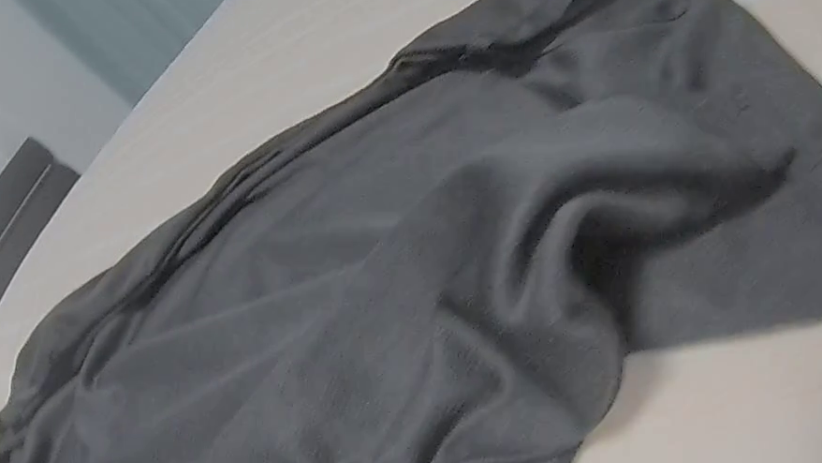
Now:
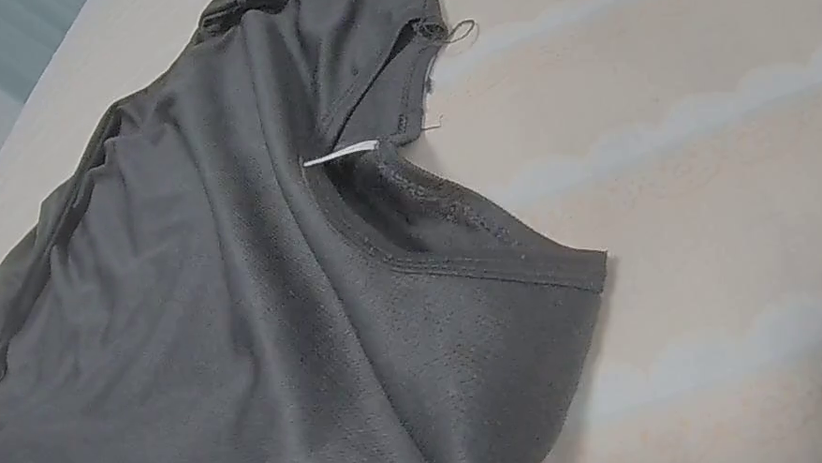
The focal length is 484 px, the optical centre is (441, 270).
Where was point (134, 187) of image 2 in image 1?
[274, 295]
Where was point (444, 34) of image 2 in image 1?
out of view
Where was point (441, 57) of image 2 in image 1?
out of view
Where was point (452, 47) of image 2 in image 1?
out of view
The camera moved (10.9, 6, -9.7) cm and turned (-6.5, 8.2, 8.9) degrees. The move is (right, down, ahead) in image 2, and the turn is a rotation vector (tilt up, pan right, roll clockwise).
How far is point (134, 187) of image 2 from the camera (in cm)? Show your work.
Same point in image 1: (274, 295)
Lens distortion: too large to triangulate
Depth ≈ 30.6 cm
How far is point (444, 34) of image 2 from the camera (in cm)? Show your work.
Same point in image 1: out of view, so can't triangulate
Depth ≈ 21.8 cm
